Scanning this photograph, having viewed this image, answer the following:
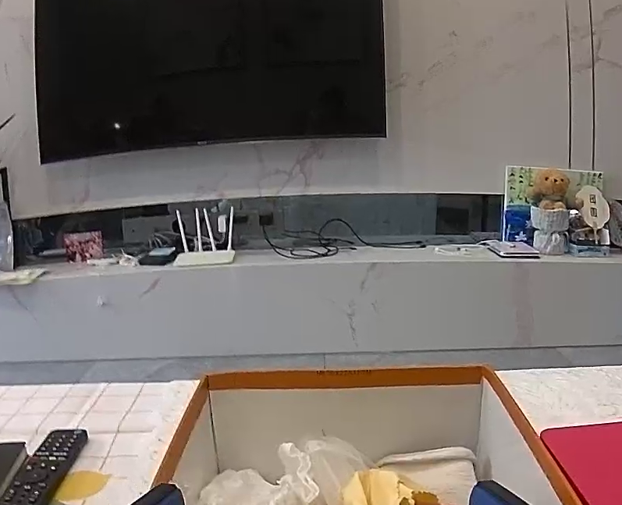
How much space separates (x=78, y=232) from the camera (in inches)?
79.48

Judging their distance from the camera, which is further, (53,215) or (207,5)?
(53,215)

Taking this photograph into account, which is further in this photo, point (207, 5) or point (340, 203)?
point (340, 203)

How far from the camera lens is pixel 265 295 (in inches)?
70.39

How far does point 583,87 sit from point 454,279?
88.3cm

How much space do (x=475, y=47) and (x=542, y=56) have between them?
9.60 inches

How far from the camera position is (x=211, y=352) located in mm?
1821

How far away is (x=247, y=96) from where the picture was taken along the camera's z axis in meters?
1.82

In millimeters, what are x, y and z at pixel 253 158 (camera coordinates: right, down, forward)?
(-194, -320, 1956)

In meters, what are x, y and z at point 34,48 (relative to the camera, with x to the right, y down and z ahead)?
(-0.993, -0.784, 1.875)

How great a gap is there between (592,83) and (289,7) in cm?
108.7

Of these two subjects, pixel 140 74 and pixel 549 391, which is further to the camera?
pixel 140 74

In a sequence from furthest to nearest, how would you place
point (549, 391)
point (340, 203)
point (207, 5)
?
1. point (340, 203)
2. point (207, 5)
3. point (549, 391)

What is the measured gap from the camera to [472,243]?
1.96m

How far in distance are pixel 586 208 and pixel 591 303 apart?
34.3cm

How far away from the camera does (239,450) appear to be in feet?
1.35

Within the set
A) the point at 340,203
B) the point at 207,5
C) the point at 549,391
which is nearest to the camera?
the point at 549,391

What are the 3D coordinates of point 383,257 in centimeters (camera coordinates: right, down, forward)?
(22.7, 1.3, 182.5)

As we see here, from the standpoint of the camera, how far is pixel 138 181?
1971mm

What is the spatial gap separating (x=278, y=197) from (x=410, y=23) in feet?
2.48

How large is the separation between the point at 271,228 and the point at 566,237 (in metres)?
1.01

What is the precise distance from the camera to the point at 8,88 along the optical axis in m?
1.90

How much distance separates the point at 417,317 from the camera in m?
1.79
